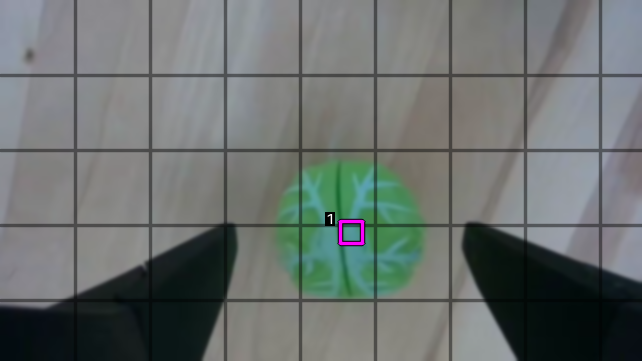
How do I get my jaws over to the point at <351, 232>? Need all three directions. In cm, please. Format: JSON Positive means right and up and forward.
{"right_cm": -0.2, "up_cm": 1.0, "forward_cm": -1.4}
